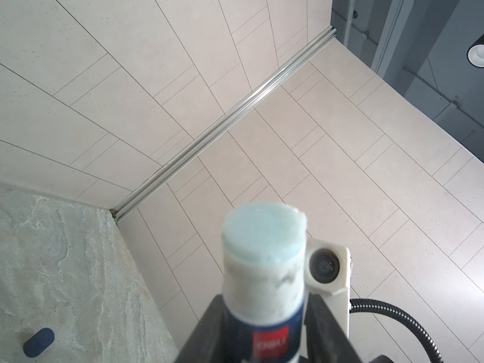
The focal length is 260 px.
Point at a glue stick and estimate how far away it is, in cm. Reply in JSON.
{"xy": [265, 239], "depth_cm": 6.9}
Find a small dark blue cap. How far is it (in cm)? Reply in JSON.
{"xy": [39, 342], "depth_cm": 36.9}
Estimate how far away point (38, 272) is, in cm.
46.2
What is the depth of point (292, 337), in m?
0.08
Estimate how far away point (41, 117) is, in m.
0.51
